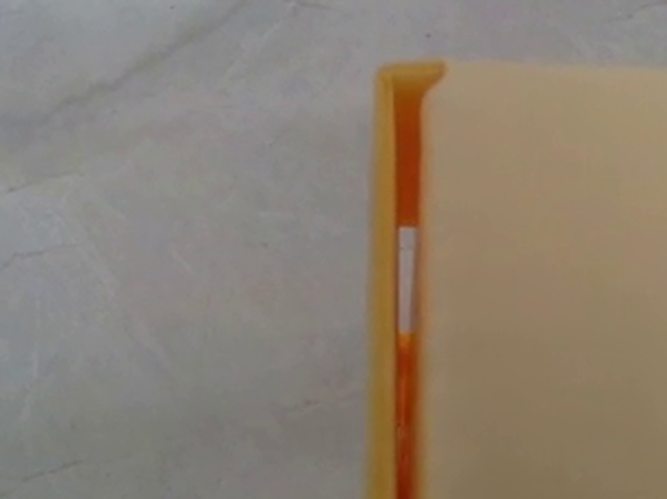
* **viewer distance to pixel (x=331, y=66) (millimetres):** 178
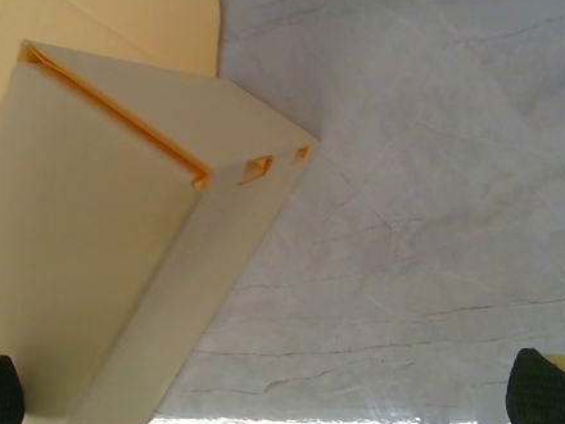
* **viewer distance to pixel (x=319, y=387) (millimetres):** 190
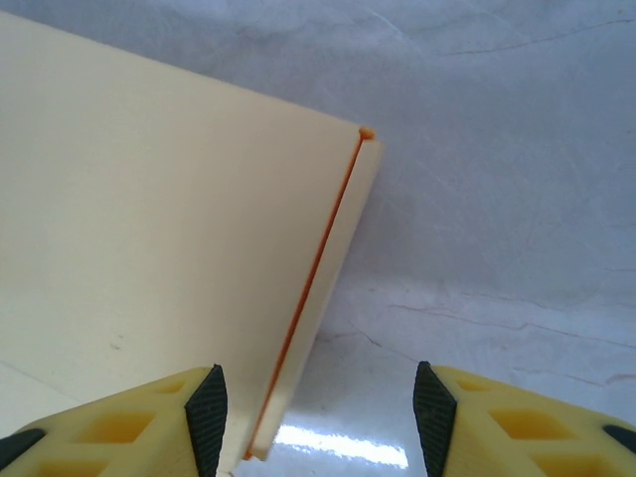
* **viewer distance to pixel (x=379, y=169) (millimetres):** 150
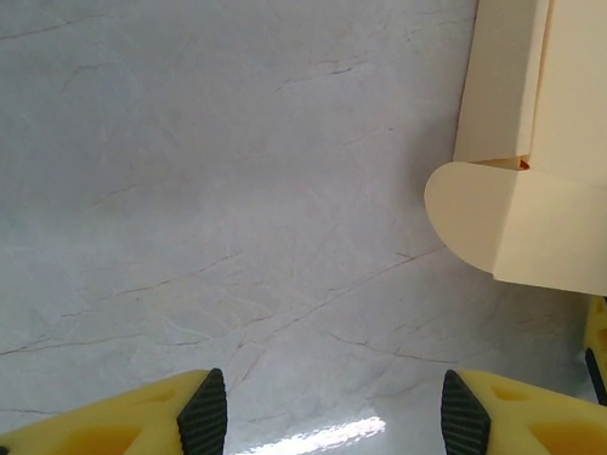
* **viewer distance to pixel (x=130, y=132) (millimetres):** 163
